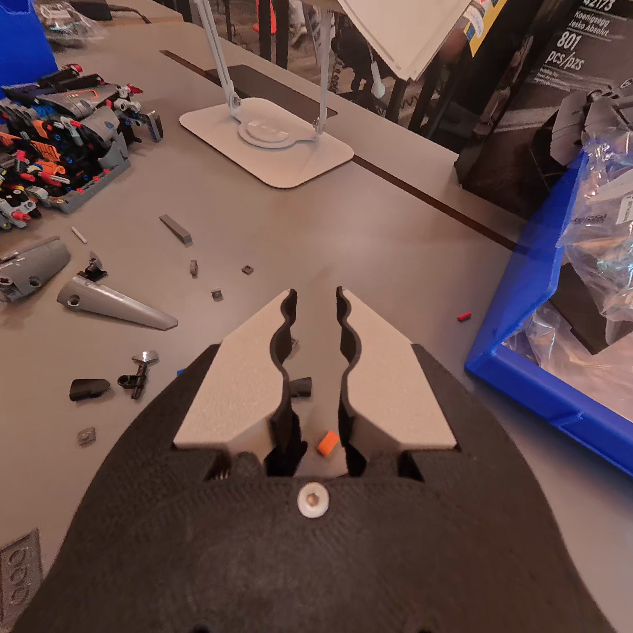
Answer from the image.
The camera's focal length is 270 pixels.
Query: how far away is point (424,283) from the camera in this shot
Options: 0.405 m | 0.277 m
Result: 0.277 m
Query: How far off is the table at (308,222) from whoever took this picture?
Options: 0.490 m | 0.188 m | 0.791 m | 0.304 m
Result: 0.304 m
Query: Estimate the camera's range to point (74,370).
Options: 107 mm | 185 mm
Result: 185 mm
